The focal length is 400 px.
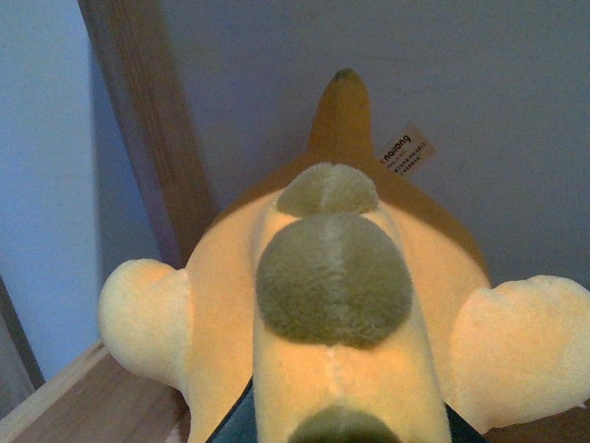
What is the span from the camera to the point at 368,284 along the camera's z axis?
61 mm

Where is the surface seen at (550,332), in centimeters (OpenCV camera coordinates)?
(7.1, 3.1, 11.0)

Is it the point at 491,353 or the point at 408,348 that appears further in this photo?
the point at 491,353

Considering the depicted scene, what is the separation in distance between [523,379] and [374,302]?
75 millimetres

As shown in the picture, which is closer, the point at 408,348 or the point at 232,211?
the point at 408,348

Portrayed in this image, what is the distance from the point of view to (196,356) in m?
0.121

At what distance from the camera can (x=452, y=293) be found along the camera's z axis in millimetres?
119

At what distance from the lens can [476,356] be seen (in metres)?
0.110

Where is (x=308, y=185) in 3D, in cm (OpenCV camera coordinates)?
(0.3, -0.7, 7.9)

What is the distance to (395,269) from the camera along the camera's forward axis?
0.213ft

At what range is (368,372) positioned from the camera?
0.191ft

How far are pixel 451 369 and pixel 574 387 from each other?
33 millimetres

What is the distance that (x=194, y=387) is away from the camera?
118 millimetres

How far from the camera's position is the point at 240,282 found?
0.385 feet

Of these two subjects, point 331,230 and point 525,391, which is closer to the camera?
point 331,230

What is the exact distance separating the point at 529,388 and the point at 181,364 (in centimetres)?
10.1

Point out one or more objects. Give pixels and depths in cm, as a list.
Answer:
- wooden shelf [80, 414]: 18.6 cm
- plush toy [333, 306]: 6.0 cm

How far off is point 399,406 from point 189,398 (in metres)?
0.082
